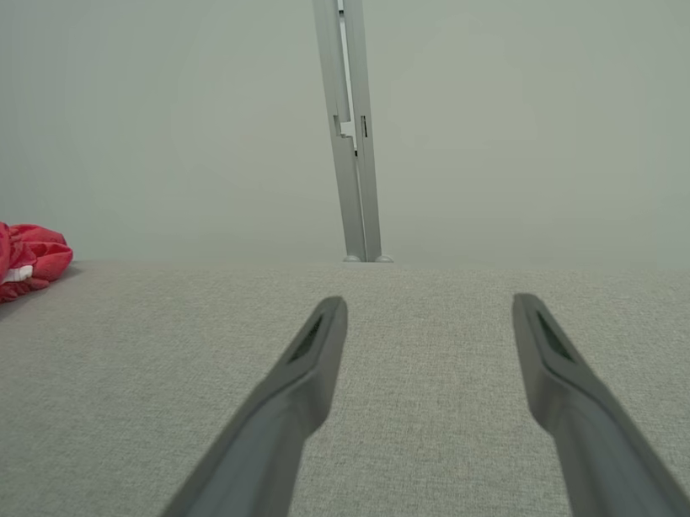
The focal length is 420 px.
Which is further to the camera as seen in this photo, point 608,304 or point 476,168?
point 476,168

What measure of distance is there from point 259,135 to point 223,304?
458mm

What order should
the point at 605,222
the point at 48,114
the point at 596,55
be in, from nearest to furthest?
the point at 596,55 → the point at 605,222 → the point at 48,114

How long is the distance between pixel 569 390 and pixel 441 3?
693 mm

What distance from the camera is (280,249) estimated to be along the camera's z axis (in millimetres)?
888

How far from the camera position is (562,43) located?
0.586 meters

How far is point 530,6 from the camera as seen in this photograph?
1.910 feet

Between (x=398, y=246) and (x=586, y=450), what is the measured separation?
0.748 m

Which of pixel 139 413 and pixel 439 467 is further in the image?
pixel 139 413

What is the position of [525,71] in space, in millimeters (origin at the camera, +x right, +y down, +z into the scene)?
(280, -292, 618)

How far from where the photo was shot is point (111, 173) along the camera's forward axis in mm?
927

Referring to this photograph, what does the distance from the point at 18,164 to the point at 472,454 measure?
1.120 meters

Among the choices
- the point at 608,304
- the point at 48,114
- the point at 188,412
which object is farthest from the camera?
the point at 48,114

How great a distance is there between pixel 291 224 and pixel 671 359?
695 millimetres

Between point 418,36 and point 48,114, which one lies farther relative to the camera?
point 48,114

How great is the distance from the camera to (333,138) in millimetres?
760

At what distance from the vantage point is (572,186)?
0.660 m

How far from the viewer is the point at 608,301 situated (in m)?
0.354

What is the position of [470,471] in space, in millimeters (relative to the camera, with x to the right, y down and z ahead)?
(69, 119, 218)

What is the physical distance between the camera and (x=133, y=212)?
95.4 cm

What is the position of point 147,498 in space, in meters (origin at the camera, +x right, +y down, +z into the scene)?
(-0.109, 0.133, 0.242)

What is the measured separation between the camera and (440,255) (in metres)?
0.786

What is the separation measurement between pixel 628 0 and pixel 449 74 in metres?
0.274
